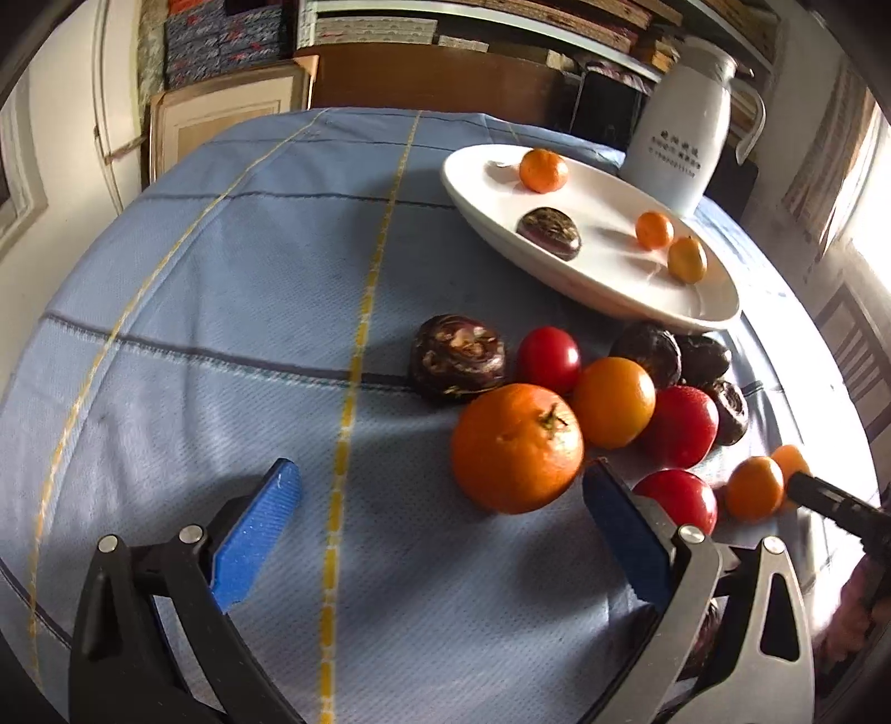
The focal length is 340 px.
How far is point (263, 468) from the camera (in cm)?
11.4
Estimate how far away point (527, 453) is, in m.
0.10
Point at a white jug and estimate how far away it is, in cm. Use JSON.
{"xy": [679, 139], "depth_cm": 30.7}
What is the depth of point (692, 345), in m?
0.16
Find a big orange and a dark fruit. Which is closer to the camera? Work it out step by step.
Big orange: at (518, 448), depth ~ 9.7 cm
Dark fruit: at (645, 343), depth ~ 14.5 cm
Compare the depths: 9.7 < 14.5
Closer: big orange
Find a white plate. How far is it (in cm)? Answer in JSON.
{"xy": [617, 277], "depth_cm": 21.1}
